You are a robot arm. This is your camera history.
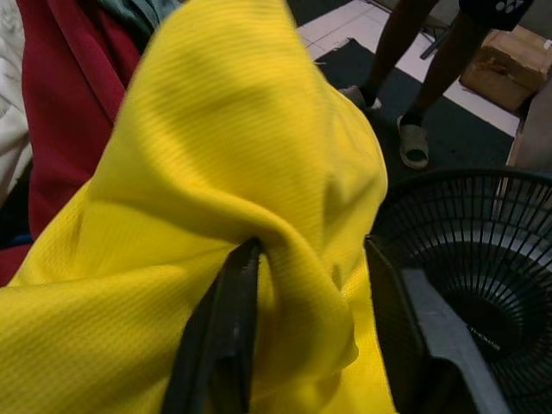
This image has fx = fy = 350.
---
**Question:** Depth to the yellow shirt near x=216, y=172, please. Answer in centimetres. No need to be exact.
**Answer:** 10

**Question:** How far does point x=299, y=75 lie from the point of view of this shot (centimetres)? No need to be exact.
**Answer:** 10

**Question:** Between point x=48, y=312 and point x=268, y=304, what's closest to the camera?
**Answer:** point x=48, y=312

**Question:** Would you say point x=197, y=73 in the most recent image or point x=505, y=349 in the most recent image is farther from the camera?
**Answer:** point x=505, y=349 in the most recent image

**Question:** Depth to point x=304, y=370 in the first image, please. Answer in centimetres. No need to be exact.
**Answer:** 11

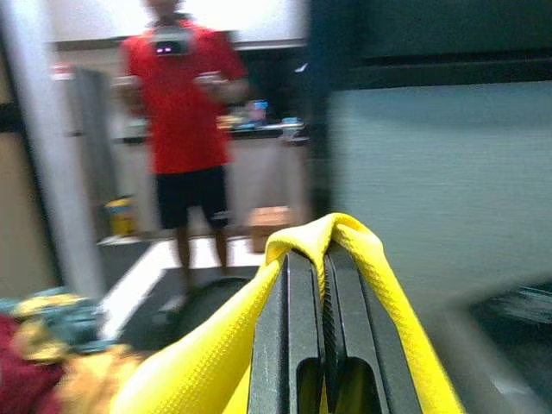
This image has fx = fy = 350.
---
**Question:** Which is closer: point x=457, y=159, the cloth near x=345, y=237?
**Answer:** cloth near x=345, y=237

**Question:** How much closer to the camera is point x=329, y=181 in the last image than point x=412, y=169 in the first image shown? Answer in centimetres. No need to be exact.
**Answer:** 64

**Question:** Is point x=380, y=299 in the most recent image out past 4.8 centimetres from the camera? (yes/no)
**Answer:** yes

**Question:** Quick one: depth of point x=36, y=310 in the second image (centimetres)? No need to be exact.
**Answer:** 51

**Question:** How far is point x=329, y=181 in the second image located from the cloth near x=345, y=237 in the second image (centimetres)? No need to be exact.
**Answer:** 31

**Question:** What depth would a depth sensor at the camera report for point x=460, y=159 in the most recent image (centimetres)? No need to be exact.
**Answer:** 38

